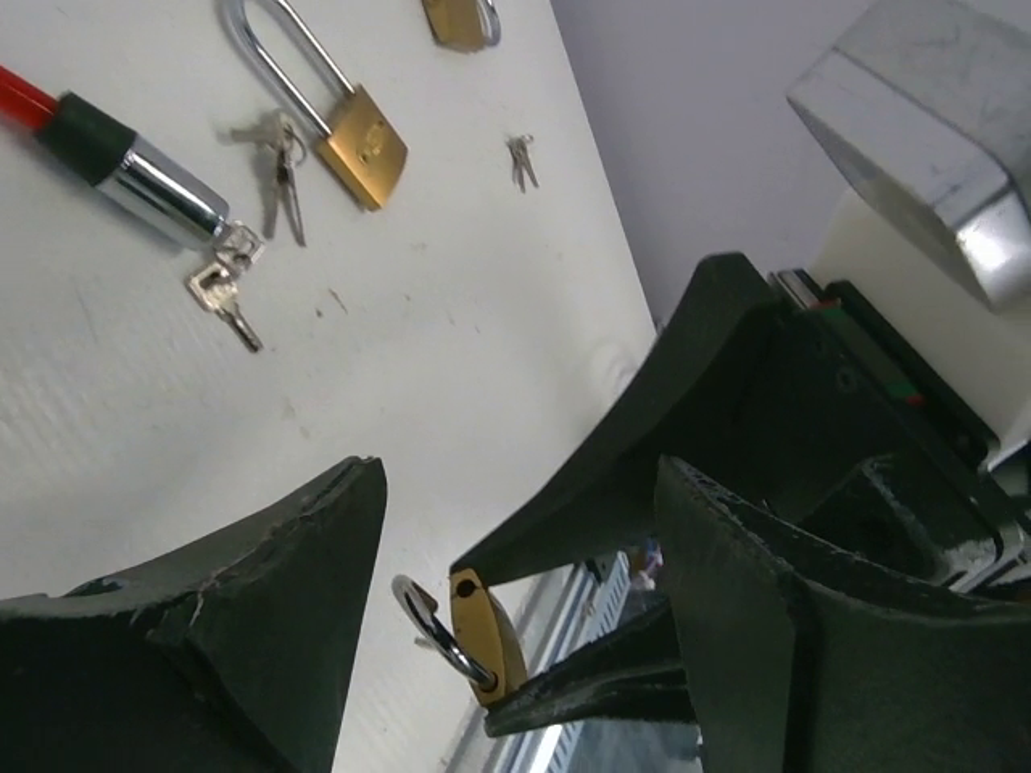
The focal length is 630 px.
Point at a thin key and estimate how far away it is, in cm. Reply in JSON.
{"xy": [213, 289], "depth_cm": 25.7}
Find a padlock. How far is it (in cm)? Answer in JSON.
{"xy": [360, 145], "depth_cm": 33.3}
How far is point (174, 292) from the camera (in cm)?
24.6
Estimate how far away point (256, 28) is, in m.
0.304
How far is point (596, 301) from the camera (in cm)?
63.4
